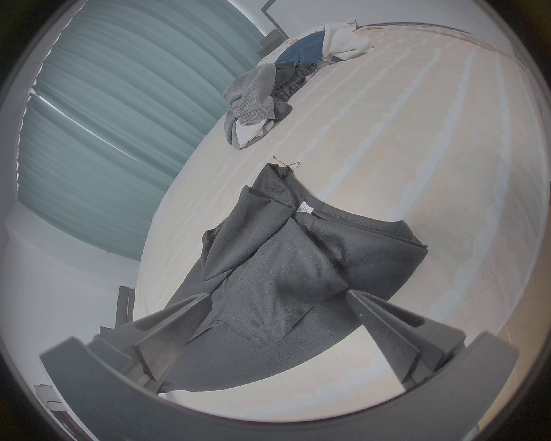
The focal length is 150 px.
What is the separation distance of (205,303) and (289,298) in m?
0.071

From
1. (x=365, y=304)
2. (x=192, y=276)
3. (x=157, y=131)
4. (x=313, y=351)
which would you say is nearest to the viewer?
(x=365, y=304)

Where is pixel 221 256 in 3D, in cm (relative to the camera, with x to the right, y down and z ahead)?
(-7.6, 5.0, 20.1)

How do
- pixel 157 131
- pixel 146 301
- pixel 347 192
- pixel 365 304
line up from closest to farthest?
pixel 365 304 → pixel 347 192 → pixel 146 301 → pixel 157 131

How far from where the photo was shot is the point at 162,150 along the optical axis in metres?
1.166

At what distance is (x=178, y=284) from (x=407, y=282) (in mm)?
422

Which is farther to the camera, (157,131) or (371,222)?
(157,131)

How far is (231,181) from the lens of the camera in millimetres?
322

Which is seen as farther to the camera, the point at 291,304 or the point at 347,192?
the point at 347,192

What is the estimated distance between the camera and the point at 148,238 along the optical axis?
95.4cm

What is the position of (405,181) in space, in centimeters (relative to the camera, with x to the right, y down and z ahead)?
(12.3, -3.7, 11.0)

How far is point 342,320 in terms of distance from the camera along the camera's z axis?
9.6 centimetres

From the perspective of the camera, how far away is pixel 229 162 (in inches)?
15.04

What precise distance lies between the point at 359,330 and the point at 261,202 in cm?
16.9

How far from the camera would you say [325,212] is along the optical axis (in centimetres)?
14.9

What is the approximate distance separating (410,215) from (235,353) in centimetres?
22.9

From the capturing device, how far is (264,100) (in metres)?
0.274

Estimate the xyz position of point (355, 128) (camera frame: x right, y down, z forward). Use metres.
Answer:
(0.110, -0.127, 0.168)

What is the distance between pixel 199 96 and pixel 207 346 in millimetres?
1662

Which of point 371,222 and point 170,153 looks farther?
point 170,153

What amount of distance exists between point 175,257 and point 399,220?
1.632ft

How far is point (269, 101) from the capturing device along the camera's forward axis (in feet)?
0.893

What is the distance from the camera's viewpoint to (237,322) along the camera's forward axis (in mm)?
138
